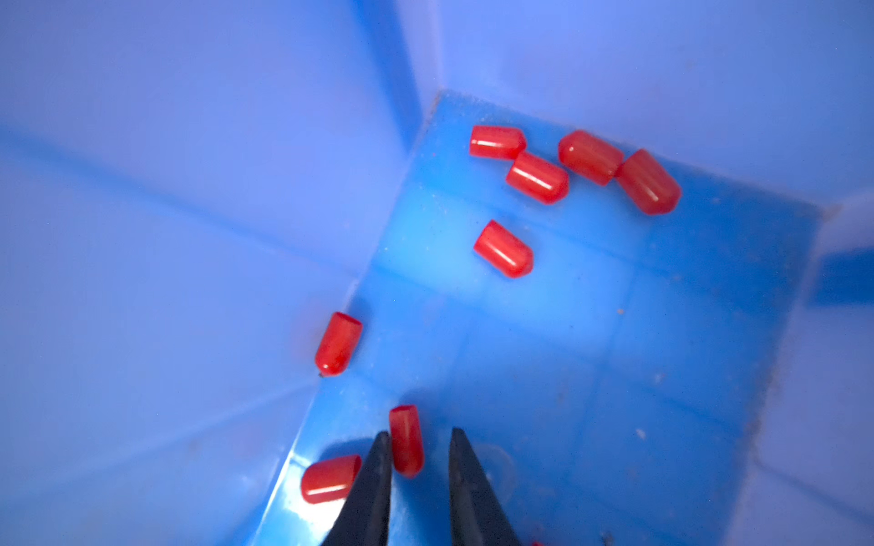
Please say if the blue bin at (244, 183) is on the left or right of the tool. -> left
